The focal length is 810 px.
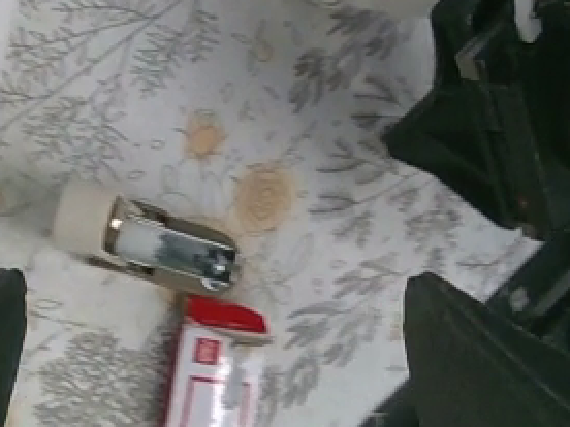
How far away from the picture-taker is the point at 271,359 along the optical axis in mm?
351

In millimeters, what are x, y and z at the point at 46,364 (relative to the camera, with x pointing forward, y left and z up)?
(300, 91, -57)

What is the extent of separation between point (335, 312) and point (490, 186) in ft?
0.300

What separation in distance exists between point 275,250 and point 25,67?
0.130 metres

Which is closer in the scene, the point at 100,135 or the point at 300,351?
the point at 100,135

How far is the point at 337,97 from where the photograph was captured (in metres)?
0.368

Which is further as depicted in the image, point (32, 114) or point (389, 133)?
point (389, 133)

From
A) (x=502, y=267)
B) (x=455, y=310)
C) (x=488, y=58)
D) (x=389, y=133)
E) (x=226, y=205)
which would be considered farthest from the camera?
(x=502, y=267)

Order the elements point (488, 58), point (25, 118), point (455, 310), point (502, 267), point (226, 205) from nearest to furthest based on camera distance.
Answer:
point (455, 310)
point (488, 58)
point (25, 118)
point (226, 205)
point (502, 267)

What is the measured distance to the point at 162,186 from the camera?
1.064 feet

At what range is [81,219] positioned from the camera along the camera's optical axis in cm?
27.3

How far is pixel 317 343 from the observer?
36.3cm

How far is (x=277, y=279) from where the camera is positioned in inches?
13.86

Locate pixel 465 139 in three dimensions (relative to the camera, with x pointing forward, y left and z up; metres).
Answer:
(0.320, -0.070, 0.029)

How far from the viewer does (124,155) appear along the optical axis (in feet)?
1.036

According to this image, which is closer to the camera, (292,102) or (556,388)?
(556,388)

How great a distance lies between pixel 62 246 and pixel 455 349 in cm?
19.2

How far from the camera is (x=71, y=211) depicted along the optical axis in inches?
10.81

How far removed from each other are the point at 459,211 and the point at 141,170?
16.8 cm

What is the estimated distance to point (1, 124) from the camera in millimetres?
291

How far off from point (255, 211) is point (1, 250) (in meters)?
0.108

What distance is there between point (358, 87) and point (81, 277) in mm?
155

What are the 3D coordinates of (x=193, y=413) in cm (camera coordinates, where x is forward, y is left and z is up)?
(31.4, 3.6, -7.8)
